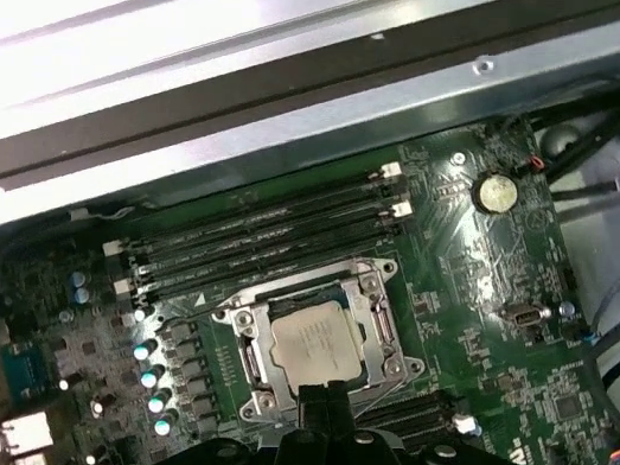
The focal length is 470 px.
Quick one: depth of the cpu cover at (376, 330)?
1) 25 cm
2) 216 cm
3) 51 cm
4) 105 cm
1) 25 cm
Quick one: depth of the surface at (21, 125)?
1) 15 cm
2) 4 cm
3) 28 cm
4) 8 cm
3) 28 cm
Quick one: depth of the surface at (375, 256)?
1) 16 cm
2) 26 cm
2) 26 cm
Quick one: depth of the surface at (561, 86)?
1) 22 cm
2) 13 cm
1) 22 cm
